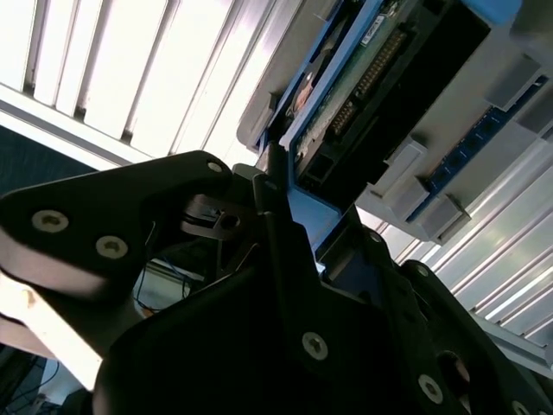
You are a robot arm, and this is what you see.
Question: I want to know how far the point at [50, 72] is from the camera. Measure in inches.
Answer: 10.2

Question: Figure out whether the point at [146, 201] or the ribbed silver metal table at [130, 68] is nearer the camera.
Answer: point at [146, 201]

Question: Figure out whether the point at [335, 220] or the point at [181, 280] is nearer the camera.
Answer: point at [335, 220]

